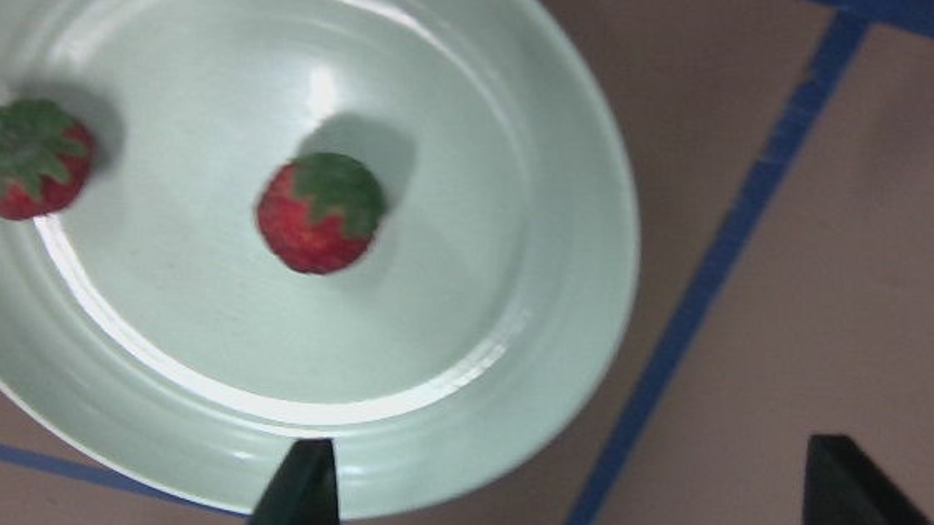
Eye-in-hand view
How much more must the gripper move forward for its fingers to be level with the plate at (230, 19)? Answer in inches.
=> About 1.9 inches
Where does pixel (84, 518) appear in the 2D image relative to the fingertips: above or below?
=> Below
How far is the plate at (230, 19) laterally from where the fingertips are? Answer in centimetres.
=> Left: 8.2 centimetres
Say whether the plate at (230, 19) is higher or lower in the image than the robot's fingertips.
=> Higher
